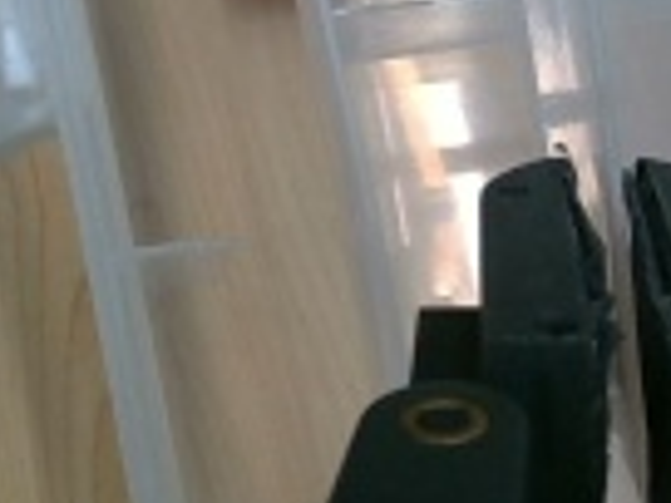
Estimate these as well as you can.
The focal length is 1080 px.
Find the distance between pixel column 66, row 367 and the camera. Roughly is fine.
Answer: ~10 in
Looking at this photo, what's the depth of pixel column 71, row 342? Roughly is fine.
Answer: ~10 in
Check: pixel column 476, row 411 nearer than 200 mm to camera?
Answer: yep
